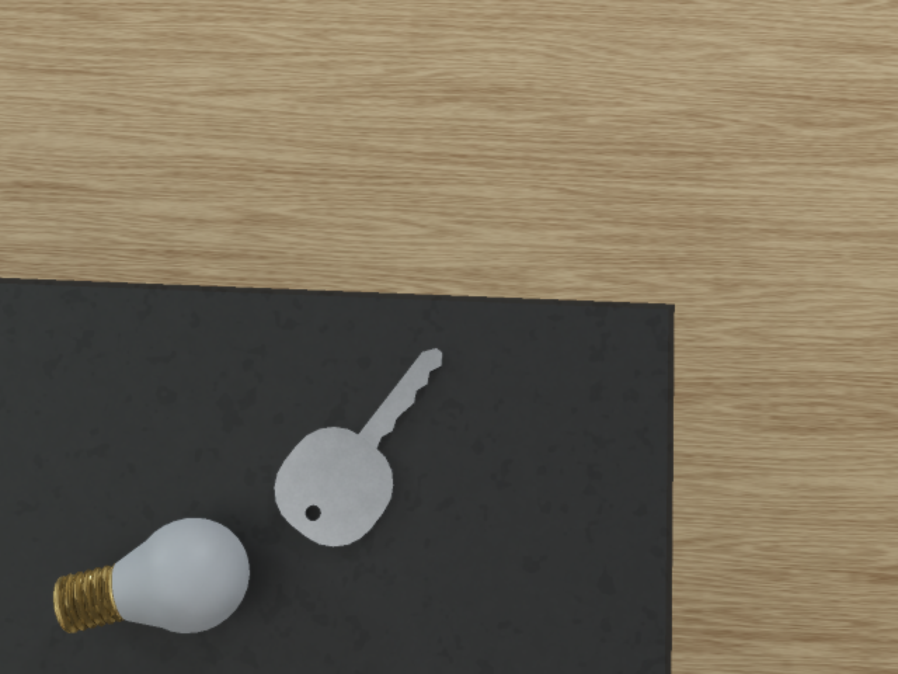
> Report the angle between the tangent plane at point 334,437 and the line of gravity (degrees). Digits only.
90
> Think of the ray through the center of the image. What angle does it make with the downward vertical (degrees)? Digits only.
10
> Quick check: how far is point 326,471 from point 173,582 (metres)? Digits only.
0.05
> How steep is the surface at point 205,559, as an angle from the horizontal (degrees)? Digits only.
33
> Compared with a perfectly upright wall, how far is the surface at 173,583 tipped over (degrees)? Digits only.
84
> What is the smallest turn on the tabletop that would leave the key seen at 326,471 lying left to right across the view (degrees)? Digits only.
53
